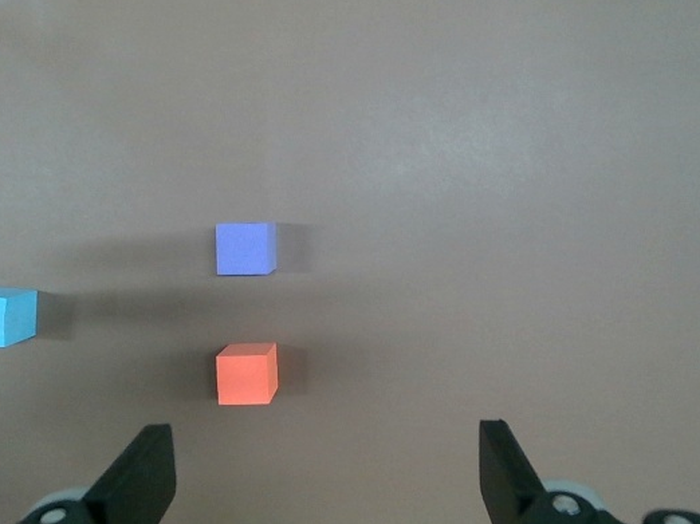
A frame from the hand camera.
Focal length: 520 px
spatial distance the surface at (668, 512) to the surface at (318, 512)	683 mm.
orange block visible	Yes.
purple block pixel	(246, 248)
